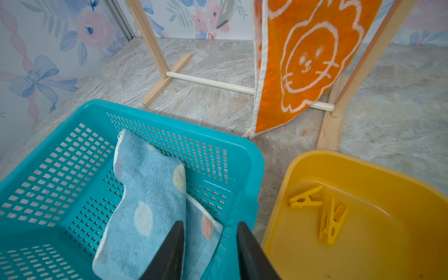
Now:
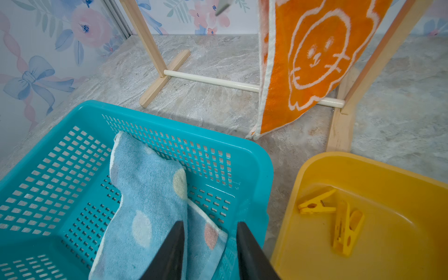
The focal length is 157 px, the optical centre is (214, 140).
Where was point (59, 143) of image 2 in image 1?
[66, 138]
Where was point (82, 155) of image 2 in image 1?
[87, 151]
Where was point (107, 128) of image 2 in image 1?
[111, 126]
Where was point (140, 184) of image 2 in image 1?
[142, 178]
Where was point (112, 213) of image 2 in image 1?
[114, 207]
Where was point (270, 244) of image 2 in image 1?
[262, 235]
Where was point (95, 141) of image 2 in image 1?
[99, 138]
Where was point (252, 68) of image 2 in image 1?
[249, 72]
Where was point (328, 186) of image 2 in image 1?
[316, 182]
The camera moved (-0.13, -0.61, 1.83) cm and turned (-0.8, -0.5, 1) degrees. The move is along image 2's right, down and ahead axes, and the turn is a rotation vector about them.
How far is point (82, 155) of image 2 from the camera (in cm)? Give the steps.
Same point in image 1: (87, 151)
Lens distortion: small
Corrected for the turn = (87, 151) rotated by (0.8, 0.5, -1) degrees = (90, 151)
Shift in x = 90 - 82 = 8 px, too small to triangulate
Estimated depth ≈ 30.3 cm
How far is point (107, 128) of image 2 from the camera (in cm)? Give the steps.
Same point in image 1: (111, 126)
Lens distortion: small
Corrected for the turn = (111, 126) rotated by (0.8, 0.5, -1) degrees = (113, 126)
Shift in x = 113 - 107 = 6 px, too small to triangulate
Estimated depth ≈ 31.4 cm
